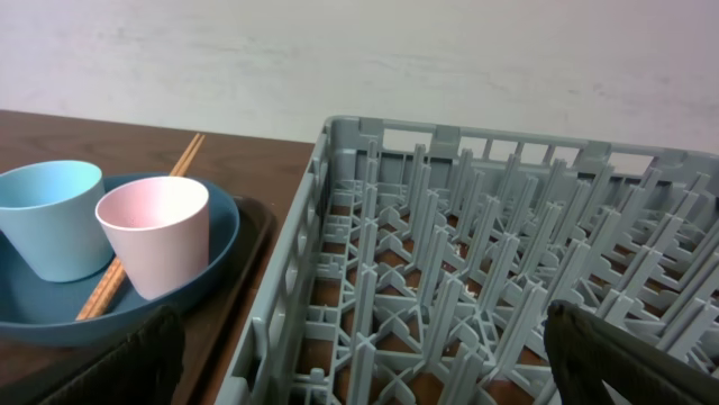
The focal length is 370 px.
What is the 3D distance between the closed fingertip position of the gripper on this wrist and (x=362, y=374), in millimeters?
125

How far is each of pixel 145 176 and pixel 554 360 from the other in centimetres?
40.4

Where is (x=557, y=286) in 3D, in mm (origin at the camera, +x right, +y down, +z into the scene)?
(162, 69, 291)

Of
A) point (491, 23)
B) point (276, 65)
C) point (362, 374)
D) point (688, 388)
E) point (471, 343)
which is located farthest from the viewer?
point (276, 65)

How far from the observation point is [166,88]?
596 mm

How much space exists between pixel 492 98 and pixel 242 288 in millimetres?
459

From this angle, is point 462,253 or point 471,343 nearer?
point 471,343

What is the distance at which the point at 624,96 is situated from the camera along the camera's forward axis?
1.791 ft

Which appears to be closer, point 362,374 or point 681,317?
point 362,374

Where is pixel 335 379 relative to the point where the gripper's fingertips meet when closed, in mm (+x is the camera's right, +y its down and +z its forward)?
(-14, 88, 154)

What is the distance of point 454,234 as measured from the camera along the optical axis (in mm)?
404

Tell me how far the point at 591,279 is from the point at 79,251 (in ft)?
1.54

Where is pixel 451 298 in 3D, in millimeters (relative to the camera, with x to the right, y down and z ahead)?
(61, 63, 233)

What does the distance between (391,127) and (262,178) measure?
0.19 m

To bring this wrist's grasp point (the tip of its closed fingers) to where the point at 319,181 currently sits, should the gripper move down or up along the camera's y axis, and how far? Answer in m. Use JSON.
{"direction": "up", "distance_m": 0.053}

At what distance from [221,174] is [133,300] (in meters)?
0.24

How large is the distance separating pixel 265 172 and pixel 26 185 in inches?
10.46

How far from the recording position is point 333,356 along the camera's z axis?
257 millimetres

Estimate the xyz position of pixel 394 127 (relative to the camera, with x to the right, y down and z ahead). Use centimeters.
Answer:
(4.8, -9.0, 44.8)

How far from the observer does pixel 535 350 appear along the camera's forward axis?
0.27 metres

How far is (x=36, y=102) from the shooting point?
0.63 metres

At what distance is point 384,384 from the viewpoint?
0.24 metres

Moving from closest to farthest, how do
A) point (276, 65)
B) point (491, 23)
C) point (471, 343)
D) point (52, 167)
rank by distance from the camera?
point (471, 343) → point (52, 167) → point (491, 23) → point (276, 65)

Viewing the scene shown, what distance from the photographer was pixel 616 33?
0.51 m

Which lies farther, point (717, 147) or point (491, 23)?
point (717, 147)

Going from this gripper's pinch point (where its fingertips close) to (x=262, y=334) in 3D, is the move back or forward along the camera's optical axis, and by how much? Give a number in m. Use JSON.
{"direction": "forward", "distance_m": 0.083}

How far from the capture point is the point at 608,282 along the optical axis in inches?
14.11
